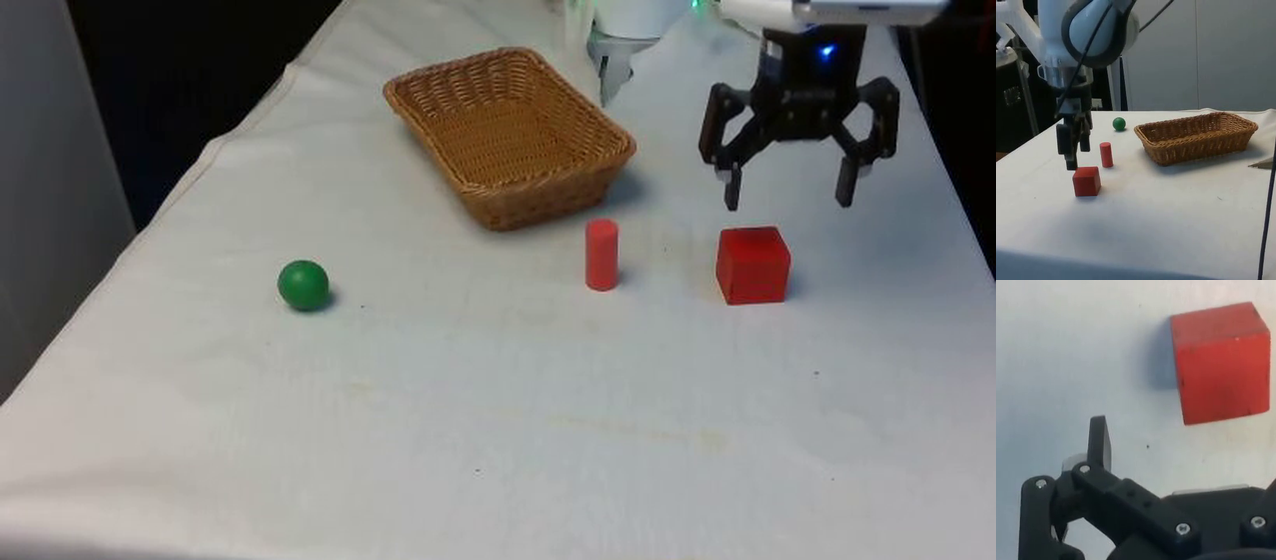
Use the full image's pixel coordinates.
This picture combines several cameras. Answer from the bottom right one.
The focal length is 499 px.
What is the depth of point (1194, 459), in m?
0.37
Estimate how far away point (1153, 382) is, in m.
0.33
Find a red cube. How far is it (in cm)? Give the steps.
Pixel: (1220, 362)
Opposite edges: (1216, 308), (1233, 419)
Apparent span = √((1233 - 1216)² + (419 - 308)²) = 112 px
Real span ≈ 6.6 cm
Distance = focal length · real span / apparent span = 499 · 6.6 / 112 = 29.4 cm
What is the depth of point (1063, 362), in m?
0.32
